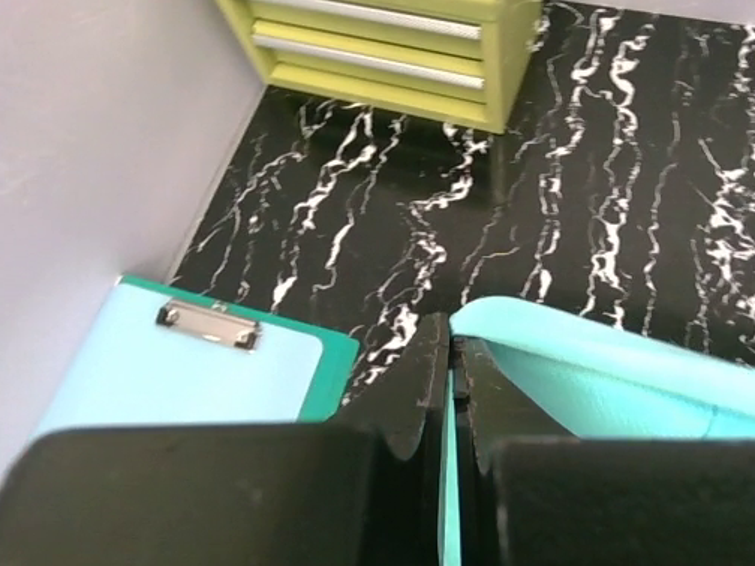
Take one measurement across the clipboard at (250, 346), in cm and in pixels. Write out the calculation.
Real size: about 25.4 cm
Edges: (75, 358), (354, 340)
Apparent size = sqrt((354 - 75)^2 + (358 - 340)^2) = 280 px
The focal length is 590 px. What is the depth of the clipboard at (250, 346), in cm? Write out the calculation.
Depth = focal length * real size / apparent size = 590 * 25.4 / 280 = 53.5 cm
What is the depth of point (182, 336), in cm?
52.5
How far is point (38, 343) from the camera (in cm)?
48.1
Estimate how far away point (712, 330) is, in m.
0.493
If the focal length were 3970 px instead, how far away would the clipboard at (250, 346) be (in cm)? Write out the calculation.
Depth = focal length * real size / apparent size = 3970 * 25.4 / 280 = 360.1 cm
